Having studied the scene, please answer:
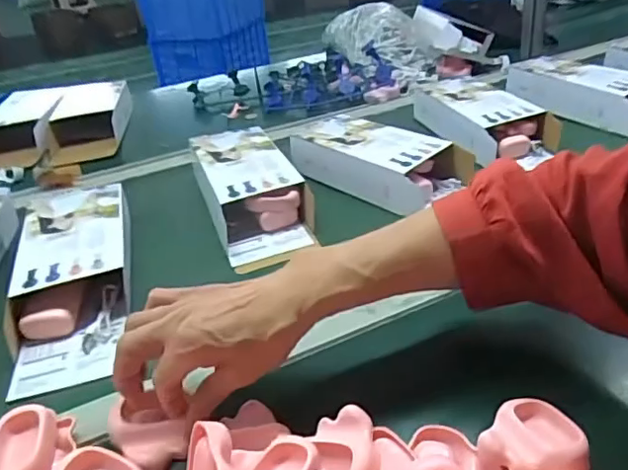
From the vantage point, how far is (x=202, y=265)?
722 millimetres

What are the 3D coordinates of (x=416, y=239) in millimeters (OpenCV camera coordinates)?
(72, 3, 388)

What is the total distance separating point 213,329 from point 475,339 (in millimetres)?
229

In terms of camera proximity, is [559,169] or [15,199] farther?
[15,199]

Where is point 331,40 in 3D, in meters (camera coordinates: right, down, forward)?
(0.040, -0.408, 1.189)

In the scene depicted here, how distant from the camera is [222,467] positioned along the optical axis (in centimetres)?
30.5

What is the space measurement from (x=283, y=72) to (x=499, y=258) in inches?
31.62

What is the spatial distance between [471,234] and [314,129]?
390 millimetres

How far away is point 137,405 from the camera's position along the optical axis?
1.379 feet

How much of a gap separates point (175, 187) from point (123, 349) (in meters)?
0.410

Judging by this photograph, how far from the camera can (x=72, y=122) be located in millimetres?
880

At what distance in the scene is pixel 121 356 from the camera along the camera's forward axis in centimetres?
38.8

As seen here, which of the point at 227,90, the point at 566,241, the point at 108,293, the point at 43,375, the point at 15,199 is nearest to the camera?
the point at 566,241

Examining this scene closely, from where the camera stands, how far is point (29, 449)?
39.4 cm

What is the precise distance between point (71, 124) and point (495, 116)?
62.0 centimetres

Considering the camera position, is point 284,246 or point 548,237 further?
point 284,246

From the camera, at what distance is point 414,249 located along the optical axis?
0.386m

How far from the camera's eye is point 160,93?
1.030 metres

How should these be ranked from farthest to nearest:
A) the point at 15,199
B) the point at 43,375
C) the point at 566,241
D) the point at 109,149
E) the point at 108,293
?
the point at 109,149, the point at 15,199, the point at 108,293, the point at 43,375, the point at 566,241

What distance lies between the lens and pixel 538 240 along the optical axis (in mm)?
364

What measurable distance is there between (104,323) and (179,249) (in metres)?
0.190

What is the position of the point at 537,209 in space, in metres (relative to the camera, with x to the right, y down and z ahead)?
(0.151, -0.017, 0.369)
